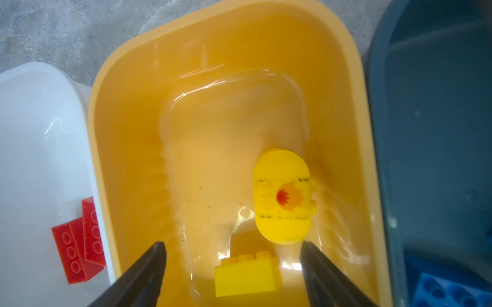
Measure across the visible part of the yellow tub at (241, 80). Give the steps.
Physical size ≈ 16.2 cm
Edge pixels: (97, 178), (372, 144)
Size in pixels = √((372 - 97)² + (178 - 144)²) = 277 px
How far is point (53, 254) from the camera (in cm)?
21.1
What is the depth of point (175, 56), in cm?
11.7
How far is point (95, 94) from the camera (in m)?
0.114
